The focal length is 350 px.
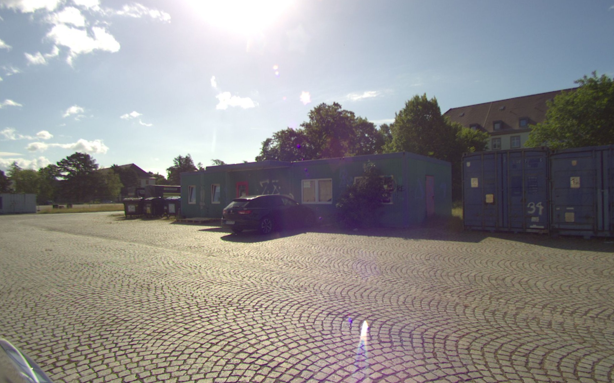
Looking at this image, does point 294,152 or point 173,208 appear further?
point 294,152

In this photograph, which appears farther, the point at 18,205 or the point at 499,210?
the point at 18,205

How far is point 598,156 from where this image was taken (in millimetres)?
9832

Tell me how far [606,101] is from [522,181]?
18.5 meters

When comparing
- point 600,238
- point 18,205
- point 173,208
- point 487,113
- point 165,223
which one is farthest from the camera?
point 487,113

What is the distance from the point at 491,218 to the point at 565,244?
3078mm

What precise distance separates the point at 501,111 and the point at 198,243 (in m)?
70.6

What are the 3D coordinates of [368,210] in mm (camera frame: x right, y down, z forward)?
(2451, 757, 14166)

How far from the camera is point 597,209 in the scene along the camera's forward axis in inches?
388

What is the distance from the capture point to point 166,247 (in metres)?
10.6

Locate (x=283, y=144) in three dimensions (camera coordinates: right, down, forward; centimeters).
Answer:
(-304, -598, 4621)

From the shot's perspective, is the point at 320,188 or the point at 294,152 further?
the point at 294,152

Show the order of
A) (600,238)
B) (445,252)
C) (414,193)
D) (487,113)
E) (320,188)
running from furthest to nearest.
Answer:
(487,113) → (320,188) → (414,193) → (600,238) → (445,252)

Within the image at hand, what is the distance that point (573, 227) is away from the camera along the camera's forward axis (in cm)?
1022

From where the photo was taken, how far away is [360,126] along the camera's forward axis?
241 ft

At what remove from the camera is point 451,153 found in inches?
1502

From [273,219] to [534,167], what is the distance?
29.0 ft

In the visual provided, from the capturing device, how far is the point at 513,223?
11.2 m

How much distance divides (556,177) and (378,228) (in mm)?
5885

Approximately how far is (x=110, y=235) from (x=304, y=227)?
798 cm

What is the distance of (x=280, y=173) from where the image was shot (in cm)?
1797

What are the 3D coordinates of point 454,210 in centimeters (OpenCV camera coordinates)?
(831, 104, 1988)

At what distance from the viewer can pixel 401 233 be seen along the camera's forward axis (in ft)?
38.5
